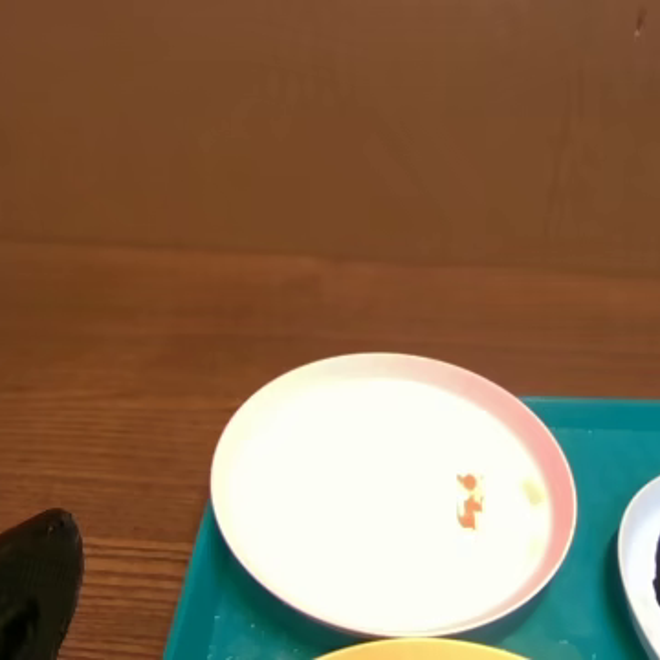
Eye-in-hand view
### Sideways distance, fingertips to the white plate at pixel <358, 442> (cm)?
left: 0.7

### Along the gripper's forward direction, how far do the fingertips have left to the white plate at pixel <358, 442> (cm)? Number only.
21.6

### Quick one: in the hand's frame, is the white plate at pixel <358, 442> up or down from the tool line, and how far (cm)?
down: 14.0

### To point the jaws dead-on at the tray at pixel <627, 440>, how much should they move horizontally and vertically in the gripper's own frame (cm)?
right: 16.6, then down: 16.0

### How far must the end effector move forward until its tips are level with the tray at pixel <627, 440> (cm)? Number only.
24.3

